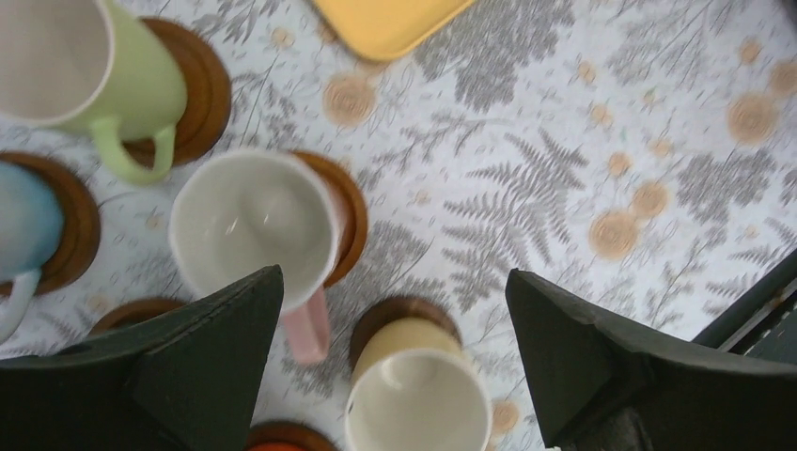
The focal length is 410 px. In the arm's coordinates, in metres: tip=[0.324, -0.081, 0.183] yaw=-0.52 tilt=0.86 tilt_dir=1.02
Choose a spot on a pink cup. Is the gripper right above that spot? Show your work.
Pink cup: pixel (249, 225)
Spot straight below the gripper: (389, 250)
Gap right in the image: about -0.079 m
Gap up in the image: about 0.021 m
Image right, in the arm's axes = (cos(yaw), sin(yaw)) = (cos(-0.52), sin(-0.52)) = (0.868, -0.497)
Image up, in the arm's axes = (-sin(yaw), cos(yaw)) = (0.497, 0.868)
Move = gap right * image right + gap up * image up = -0.079 * (0.868, -0.497) + 0.021 * (0.497, 0.868) = (-0.058, 0.057) m
Goal = tip + move = (0.324, -0.081) + (-0.058, 0.057) = (0.266, -0.024) m
Distance to move = sqrt((-0.058)^2 + 0.057^2) = 0.081 m
Lined up (within 0.02 m)? 0.081 >= 0.02, so no
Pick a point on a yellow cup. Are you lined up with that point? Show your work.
Yellow cup: pixel (417, 395)
Spot straight below the gripper: (389, 250)
Gap right in the image: about 0.022 m
Gap up in the image: about -0.114 m
Image right, in the arm's axes = (cos(yaw), sin(yaw)) = (cos(-0.52), sin(-0.52)) = (0.868, -0.497)
Image up, in the arm's axes = (-sin(yaw), cos(yaw)) = (0.497, 0.868)
Move = gap right * image right + gap up * image up = 0.022 * (0.868, -0.497) + (-0.114) * (0.497, 0.868) = (-0.038, -0.110) m
Goal = tip + move = (0.324, -0.081) + (-0.038, -0.110) = (0.286, -0.191) m
Distance to move = sqrt((-0.038)^2 + (-0.110)^2) = 0.116 m
Lined up (within 0.02 m)? 0.116 >= 0.02, so no
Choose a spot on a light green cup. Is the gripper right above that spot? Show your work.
Light green cup: pixel (85, 66)
Spot straight below the gripper: (389, 250)
Gap right in the image: about -0.184 m
Gap up in the image: about 0.116 m
Image right, in the arm's axes = (cos(yaw), sin(yaw)) = (cos(-0.52), sin(-0.52)) = (0.868, -0.497)
Image up, in the arm's axes = (-sin(yaw), cos(yaw)) = (0.497, 0.868)
Move = gap right * image right + gap up * image up = -0.184 * (0.868, -0.497) + 0.116 * (0.497, 0.868) = (-0.102, 0.192) m
Goal = tip + move = (0.324, -0.081) + (-0.102, 0.192) = (0.222, 0.111) m
Distance to move = sqrt((-0.102)^2 + 0.192^2) = 0.217 m
Lined up (within 0.02 m)? 0.217 >= 0.02, so no
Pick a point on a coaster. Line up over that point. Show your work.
Coaster: pixel (202, 89)
Spot straight below the gripper: (389, 250)
Gap right in the image: about -0.139 m
Gap up in the image: about 0.121 m
Image right, in the arm's axes = (cos(yaw), sin(yaw)) = (cos(-0.52), sin(-0.52)) = (0.868, -0.497)
Image up, in the arm's axes = (-sin(yaw), cos(yaw)) = (0.497, 0.868)
Move = gap right * image right + gap up * image up = -0.139 * (0.868, -0.497) + 0.121 * (0.497, 0.868) = (-0.061, 0.174) m
Goal = tip + move = (0.324, -0.081) + (-0.061, 0.174) = (0.263, 0.093) m
Distance to move = sqrt((-0.061)^2 + 0.174^2) = 0.184 m
Lined up already (within 0.02 m)? 0.184 >= 0.02, so no
